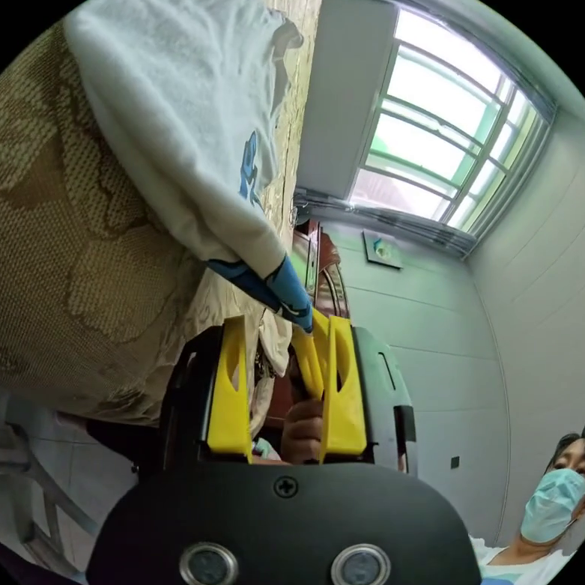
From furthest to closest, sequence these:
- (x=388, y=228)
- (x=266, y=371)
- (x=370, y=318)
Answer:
(x=388, y=228)
(x=370, y=318)
(x=266, y=371)

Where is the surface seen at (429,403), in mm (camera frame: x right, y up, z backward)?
(2360, -1775, -2825)

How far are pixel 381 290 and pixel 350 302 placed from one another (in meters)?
0.789

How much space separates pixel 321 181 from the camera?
4.350m

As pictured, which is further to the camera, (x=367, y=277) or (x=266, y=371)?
(x=367, y=277)

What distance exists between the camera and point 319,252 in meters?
4.025

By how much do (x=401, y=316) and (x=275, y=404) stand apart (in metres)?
2.845

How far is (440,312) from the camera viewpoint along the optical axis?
3.889 meters

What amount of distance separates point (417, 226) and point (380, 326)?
306.1 cm

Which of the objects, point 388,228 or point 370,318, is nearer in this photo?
point 370,318

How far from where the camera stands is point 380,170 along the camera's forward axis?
13.408 feet

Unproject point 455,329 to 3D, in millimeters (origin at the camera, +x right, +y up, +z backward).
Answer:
(3470, -668, -3708)

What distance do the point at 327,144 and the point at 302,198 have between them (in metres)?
1.274

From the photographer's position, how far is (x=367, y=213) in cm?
477.8

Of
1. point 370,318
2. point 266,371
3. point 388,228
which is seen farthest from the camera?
point 388,228

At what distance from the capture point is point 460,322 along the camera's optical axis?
12.572 ft

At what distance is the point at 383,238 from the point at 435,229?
5.091ft

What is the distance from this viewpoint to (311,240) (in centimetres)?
402.5

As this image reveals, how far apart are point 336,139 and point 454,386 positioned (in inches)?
202.10

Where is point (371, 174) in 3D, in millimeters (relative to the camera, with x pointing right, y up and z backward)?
(1760, 2680, -4234)

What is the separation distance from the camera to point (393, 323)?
360.5 cm

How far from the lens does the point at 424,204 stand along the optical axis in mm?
4571
